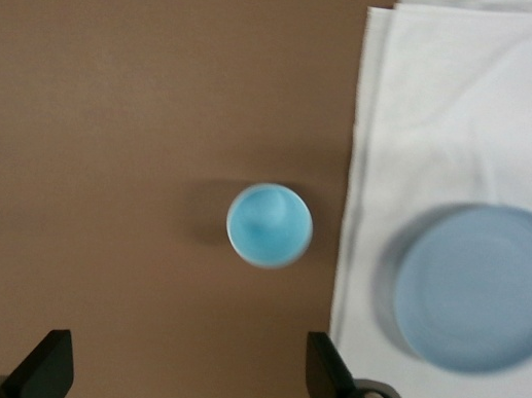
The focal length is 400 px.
The z-distance from the camera to the blue plate near (468, 287) is 45 centimetres.
Edge to edge, the blue cup near (269, 224) spans 8 centimetres.
